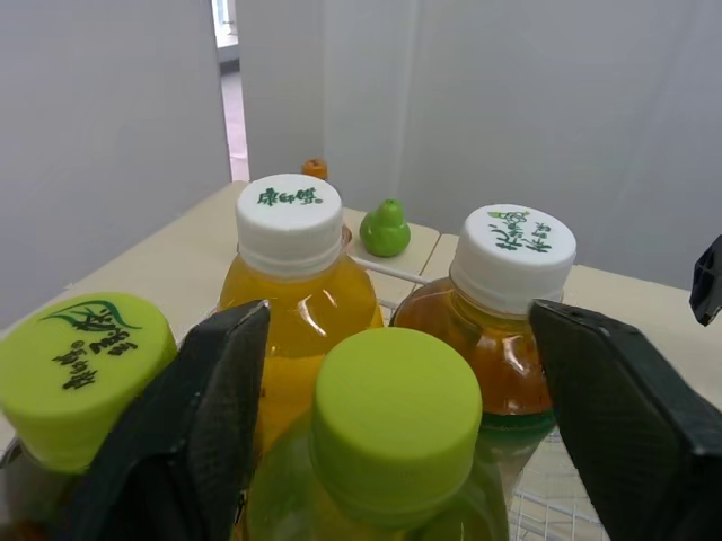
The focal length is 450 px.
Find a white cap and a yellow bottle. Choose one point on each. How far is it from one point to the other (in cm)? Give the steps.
White cap: at (514, 250), depth ≈ 11.6 cm
Yellow bottle: at (291, 264), depth ≈ 12.9 cm
Offset across the image ≈ 6.0 cm
Depth offset = 12.9 - 11.6 = 1.3 cm
Distance = √(offset across the image² + depth offset²) = √(6.0² + 1.3²) = 6.1 cm
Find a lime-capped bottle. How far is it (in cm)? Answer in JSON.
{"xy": [381, 464], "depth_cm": 6.8}
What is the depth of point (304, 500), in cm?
9.3
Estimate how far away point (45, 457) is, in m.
0.084
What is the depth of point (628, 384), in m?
0.066
